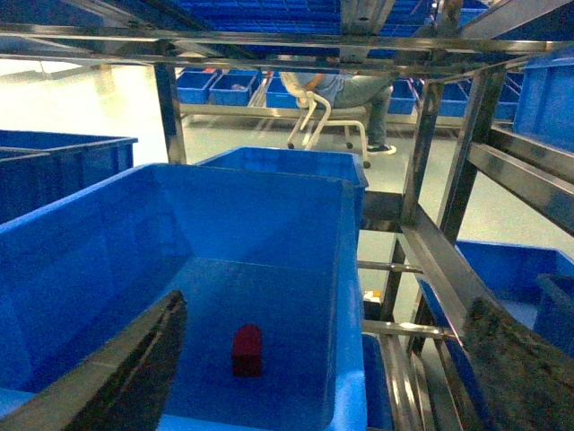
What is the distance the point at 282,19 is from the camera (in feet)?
1.693

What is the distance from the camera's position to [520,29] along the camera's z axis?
461 mm

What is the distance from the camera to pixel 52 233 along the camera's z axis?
1.220 ft

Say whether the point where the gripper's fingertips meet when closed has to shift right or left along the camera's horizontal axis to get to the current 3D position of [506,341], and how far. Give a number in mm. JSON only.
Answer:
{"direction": "right", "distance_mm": 40}

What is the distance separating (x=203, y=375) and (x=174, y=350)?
0.328m

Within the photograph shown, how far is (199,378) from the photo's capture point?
381 mm

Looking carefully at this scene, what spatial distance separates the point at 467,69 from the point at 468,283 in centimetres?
39.8

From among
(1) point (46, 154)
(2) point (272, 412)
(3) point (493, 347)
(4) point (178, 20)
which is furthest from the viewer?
(1) point (46, 154)

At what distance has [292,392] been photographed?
1.213 ft

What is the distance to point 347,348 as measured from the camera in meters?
0.204

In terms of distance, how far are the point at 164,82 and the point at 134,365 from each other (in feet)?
3.188

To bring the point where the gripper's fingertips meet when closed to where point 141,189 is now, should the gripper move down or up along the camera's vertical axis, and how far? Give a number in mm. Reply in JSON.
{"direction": "up", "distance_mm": 76}

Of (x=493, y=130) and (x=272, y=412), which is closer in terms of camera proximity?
(x=272, y=412)

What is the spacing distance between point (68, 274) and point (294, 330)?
0.271 m

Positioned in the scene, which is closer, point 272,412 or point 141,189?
point 272,412

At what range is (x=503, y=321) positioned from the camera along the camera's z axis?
8.9 cm

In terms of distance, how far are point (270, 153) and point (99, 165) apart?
434mm

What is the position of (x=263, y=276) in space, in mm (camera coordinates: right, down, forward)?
(-45, 82, 570)

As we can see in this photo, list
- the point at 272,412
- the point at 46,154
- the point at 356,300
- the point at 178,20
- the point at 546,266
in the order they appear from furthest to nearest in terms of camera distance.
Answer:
the point at 546,266 > the point at 46,154 > the point at 178,20 > the point at 272,412 > the point at 356,300

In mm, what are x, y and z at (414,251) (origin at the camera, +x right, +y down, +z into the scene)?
(277, 62, 811)

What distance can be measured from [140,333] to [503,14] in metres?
0.651

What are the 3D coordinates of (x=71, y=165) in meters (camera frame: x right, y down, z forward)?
(-0.483, -0.129, 0.785)

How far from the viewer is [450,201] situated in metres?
0.906

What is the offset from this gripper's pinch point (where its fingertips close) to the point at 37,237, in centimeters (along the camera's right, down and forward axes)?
(-25.9, -1.0, 25.2)

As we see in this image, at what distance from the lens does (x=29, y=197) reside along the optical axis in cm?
66.7

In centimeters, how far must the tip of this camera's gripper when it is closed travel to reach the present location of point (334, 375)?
11.3

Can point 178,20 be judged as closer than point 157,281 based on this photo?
Yes
